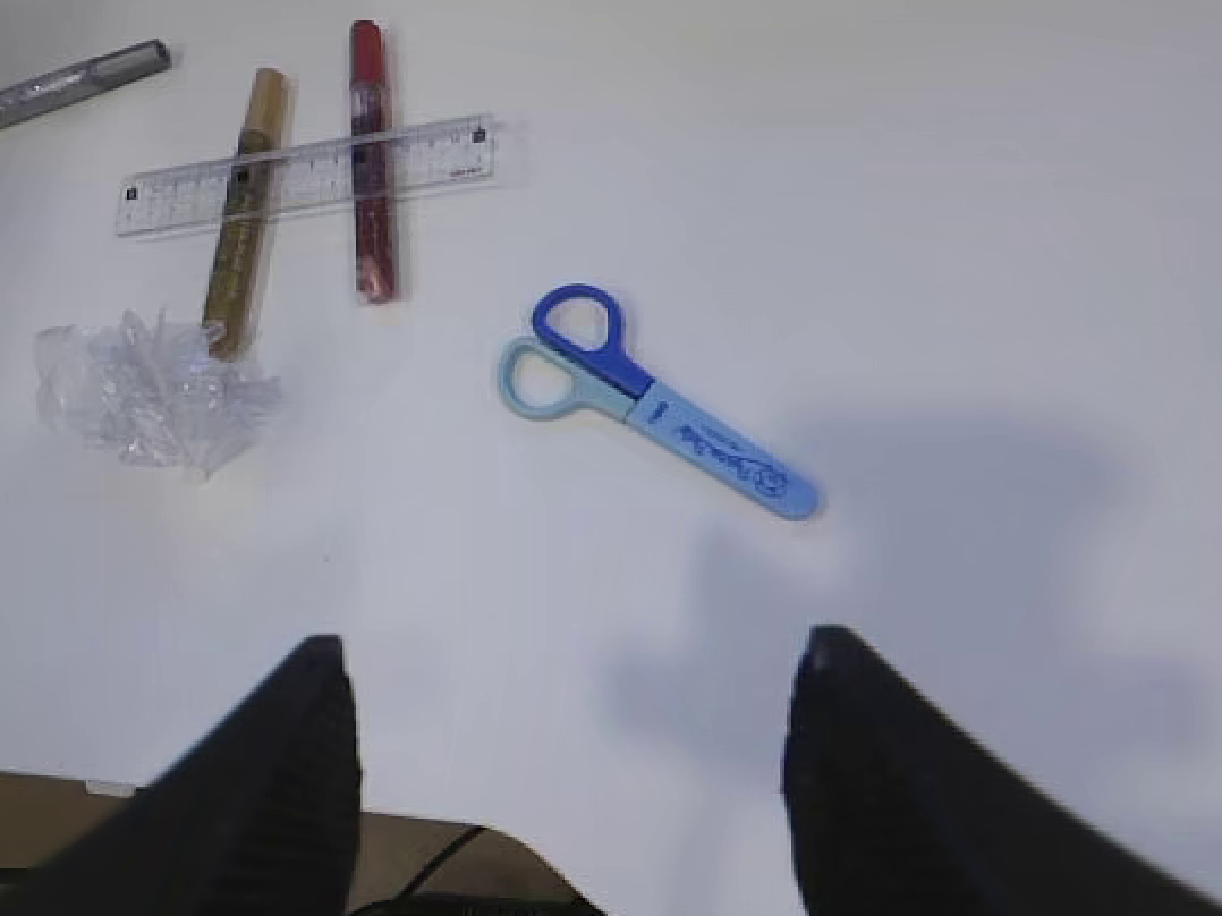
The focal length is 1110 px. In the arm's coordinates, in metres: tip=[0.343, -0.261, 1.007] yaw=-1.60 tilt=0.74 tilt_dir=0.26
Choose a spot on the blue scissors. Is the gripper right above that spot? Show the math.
Blue scissors: at (613, 386)
Spot straight below the gripper: (744, 715)
Gap right in the image ≈ -0.039 m
Gap up in the image ≈ 0.110 m
Image right, in the arm's axes = (cos(yaw), sin(yaw)) = (cos(-1.60), sin(-1.60)) = (-0.029, -1.000)
Image up, in the arm's axes = (-sin(yaw), cos(yaw)) = (1.000, -0.029)
Move = gap right × image right + gap up × image up = -0.039 × (-0.029, -1.000) + 0.110 × (1.000, -0.029) = (0.111, 0.036) m
Target = tip + move = (0.343, -0.261) + (0.111, 0.036) = (0.454, -0.225) m
Length of the move = √(0.111² + 0.036²) = 0.117 m
Lined up (within 0.02 m)? 0.117 ≥ 0.02, so no
